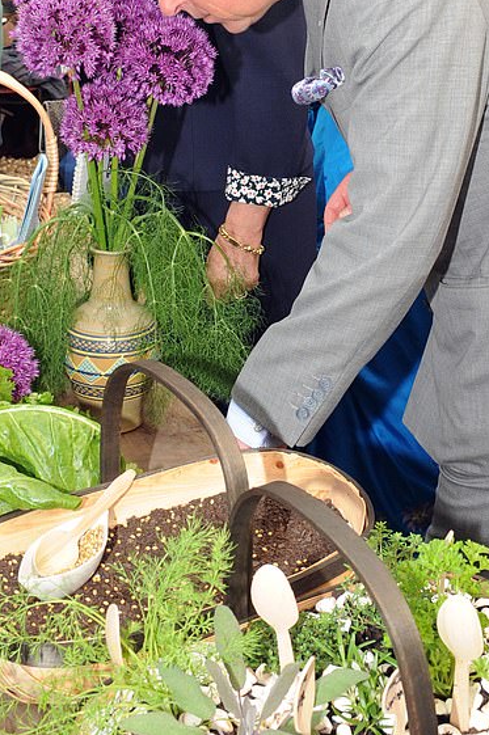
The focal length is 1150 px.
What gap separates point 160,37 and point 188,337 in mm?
432

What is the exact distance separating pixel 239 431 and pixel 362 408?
94cm

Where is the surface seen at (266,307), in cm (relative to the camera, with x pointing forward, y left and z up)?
(210, -4, 11)

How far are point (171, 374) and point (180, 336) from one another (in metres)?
0.55

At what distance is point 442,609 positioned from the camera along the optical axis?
3.01ft

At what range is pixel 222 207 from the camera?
210cm

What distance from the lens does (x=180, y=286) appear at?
1669mm

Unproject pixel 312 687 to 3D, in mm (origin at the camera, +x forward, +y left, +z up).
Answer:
(873, -51, -239)

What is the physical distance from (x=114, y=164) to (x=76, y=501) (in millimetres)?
529

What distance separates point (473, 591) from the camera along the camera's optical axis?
1024 millimetres

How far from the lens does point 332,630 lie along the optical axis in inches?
40.1

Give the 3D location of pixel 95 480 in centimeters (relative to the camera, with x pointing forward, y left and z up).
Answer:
(137, 17, -13)

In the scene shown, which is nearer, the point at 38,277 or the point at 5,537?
the point at 5,537

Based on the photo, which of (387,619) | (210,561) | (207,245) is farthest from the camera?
(207,245)

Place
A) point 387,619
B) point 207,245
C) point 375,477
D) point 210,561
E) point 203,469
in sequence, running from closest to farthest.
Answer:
point 387,619, point 210,561, point 203,469, point 207,245, point 375,477

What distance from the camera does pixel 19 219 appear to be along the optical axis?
204 cm

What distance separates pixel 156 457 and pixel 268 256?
0.60 metres

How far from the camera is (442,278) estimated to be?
1498 millimetres

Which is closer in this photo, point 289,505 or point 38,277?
point 289,505

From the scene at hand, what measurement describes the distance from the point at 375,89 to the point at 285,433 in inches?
15.9

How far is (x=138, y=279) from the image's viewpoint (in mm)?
1664

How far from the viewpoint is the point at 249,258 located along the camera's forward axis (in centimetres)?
188

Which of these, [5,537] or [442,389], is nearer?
[5,537]
